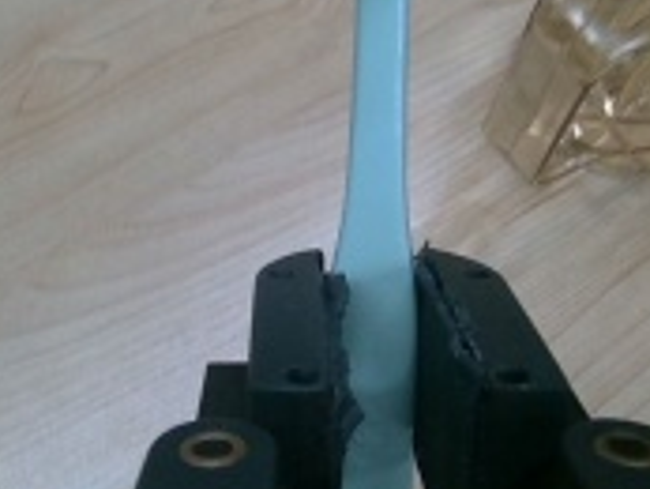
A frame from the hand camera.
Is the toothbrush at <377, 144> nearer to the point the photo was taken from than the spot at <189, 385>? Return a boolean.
true

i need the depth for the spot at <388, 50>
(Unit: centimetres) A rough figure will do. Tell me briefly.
The spot at <388, 50> lies at roughly 9 cm from the camera.

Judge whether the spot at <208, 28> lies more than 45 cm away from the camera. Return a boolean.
false

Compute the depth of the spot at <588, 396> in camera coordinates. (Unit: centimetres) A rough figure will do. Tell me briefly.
From the viewpoint of this photo, the spot at <588, 396> is 24 cm away.

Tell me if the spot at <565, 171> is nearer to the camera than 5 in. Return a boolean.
false

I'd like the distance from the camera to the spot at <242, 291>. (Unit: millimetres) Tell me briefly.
The z-distance from the camera to the spot at <242, 291> is 236 mm.

